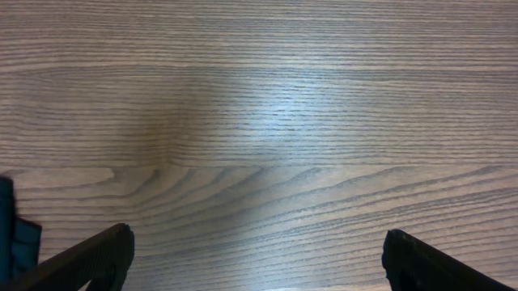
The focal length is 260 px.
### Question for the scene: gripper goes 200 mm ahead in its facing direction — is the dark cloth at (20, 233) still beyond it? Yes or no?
No

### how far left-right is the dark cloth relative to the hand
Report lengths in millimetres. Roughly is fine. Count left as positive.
202

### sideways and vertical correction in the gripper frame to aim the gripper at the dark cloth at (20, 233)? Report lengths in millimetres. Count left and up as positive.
(202, -91)

